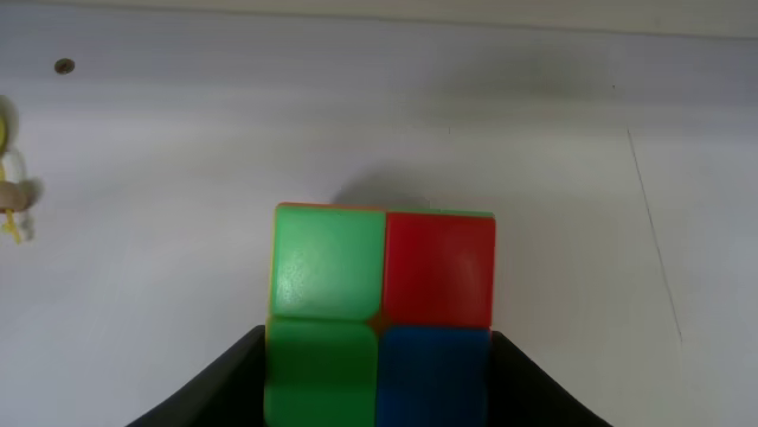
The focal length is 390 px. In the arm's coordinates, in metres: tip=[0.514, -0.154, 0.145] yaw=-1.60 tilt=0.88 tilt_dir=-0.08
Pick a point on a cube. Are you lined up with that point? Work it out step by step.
Cube: pixel (379, 310)
Where the gripper would land if lowered straight down: (378, 336)
Offset right in the picture ≈ -0.001 m
Offset up in the picture ≈ 0.004 m
Picture right, in the arm's axes = (cos(yaw), sin(yaw)) = (cos(-1.60), sin(-1.60)) = (-0.029, -1.000)
Picture up, in the arm's axes = (-sin(yaw), cos(yaw)) = (1.000, -0.029)
Move = offset right × picture right + offset up × picture up = -0.001 × (-0.029, -1.000) + 0.004 × (1.000, -0.029) = (0.004, 0.001) m
Goal = tip + move = (0.514, -0.154) + (0.004, 0.001) = (0.518, -0.153) m
Length of the move = √(0.004² + 0.001²) = 0.004 m
Lined up (within 0.02 m)? 0.004 < 0.02, so yes
